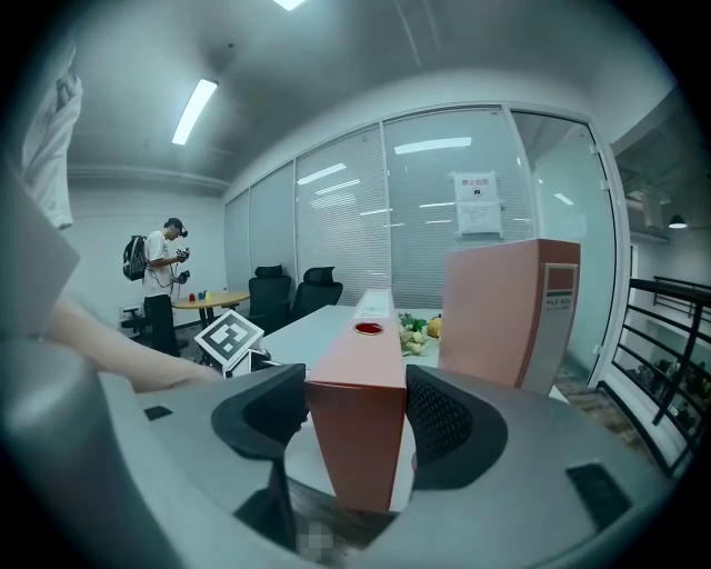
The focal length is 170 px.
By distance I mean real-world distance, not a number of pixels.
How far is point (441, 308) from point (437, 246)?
484 millimetres

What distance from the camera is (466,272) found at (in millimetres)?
215

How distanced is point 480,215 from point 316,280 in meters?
1.418

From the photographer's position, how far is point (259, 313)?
171.4 cm

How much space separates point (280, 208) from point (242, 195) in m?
1.244

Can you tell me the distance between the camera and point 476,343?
0.178 metres

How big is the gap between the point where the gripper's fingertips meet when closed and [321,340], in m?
0.582

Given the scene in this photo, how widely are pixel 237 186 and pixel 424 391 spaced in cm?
377.4

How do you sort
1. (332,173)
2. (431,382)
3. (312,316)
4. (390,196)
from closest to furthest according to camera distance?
(431,382)
(312,316)
(390,196)
(332,173)

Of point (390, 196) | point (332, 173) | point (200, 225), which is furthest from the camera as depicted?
point (200, 225)

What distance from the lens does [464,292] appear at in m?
0.219

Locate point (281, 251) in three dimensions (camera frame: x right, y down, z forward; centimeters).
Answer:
(-90.6, -40.3, 201.4)

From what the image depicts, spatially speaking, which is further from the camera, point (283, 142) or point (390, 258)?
point (283, 142)

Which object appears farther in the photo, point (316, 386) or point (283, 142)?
point (283, 142)

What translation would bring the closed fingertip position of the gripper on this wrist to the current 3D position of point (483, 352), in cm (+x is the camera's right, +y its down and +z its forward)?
(15.8, 2.7, 5.1)

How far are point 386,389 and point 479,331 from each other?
0.172m

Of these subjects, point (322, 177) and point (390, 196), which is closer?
point (390, 196)

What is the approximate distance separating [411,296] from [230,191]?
3.745m

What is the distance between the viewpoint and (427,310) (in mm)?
971

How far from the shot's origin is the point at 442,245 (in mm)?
1160

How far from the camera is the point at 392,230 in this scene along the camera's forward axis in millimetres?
1323

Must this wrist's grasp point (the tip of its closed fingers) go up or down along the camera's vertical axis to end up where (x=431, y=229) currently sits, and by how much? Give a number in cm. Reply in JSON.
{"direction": "up", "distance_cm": 46.6}

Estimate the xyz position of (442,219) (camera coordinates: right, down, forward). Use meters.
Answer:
(0.673, -0.482, 1.130)

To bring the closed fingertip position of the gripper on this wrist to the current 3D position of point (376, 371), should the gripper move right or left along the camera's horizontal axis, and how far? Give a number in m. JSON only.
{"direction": "right", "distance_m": 0.019}

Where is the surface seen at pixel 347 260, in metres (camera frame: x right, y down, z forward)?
(-0.056, -0.215, 1.564)

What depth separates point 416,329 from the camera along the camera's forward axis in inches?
22.39

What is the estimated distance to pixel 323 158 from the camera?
5.088 ft
